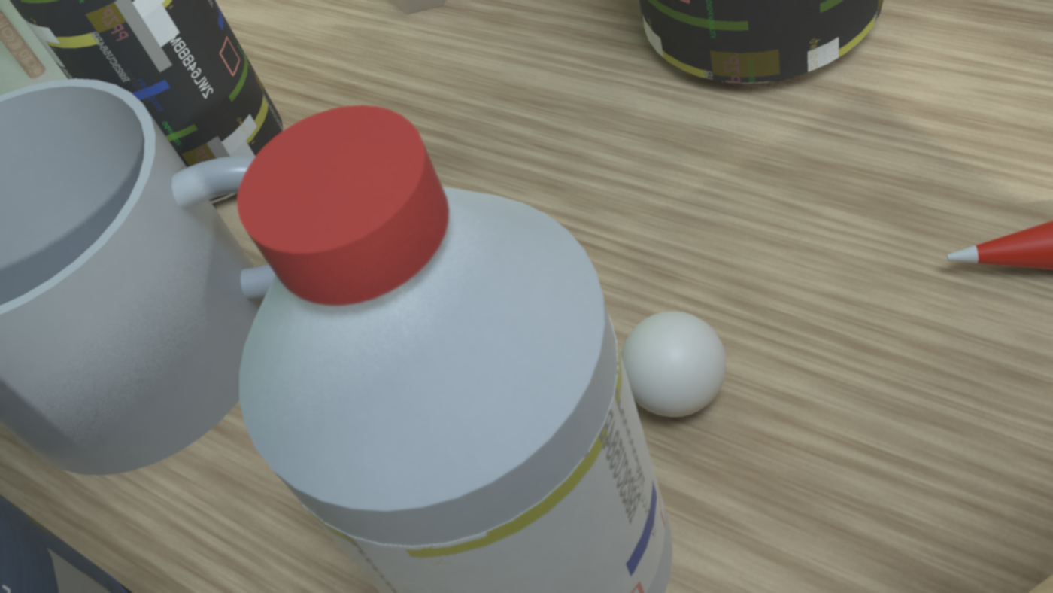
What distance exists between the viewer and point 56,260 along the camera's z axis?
355 millimetres

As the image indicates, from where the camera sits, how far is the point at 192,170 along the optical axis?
0.288 metres

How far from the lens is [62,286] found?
0.861 feet

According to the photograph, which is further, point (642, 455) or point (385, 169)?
point (642, 455)

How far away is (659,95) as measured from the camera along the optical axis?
362 mm

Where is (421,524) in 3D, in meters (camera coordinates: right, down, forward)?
(-0.018, 0.038, 0.181)

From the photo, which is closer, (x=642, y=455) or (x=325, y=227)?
(x=325, y=227)

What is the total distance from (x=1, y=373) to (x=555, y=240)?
16.4cm

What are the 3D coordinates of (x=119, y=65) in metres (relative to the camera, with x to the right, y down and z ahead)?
(-0.123, -0.070, 0.326)

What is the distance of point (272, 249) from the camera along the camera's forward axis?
0.157 metres

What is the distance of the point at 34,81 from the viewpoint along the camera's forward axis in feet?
5.488

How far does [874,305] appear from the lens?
11.59 inches

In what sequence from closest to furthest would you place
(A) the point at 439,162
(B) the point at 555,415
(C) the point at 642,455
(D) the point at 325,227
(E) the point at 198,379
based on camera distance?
(D) the point at 325,227 → (B) the point at 555,415 → (C) the point at 642,455 → (E) the point at 198,379 → (A) the point at 439,162

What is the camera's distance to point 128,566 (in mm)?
299

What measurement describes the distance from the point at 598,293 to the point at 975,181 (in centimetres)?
17.0

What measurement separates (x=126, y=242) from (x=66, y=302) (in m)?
0.020

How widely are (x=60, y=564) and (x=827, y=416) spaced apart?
183 mm
